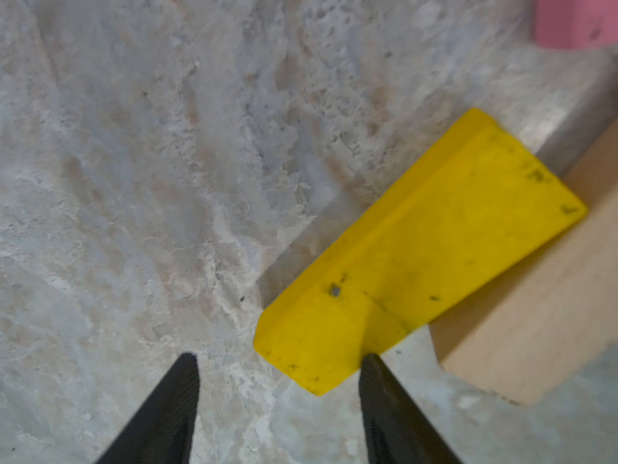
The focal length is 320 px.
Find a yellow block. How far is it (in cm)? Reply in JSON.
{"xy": [478, 204], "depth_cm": 7.5}
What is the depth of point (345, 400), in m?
0.13
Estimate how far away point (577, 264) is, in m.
0.08
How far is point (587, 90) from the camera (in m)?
0.07
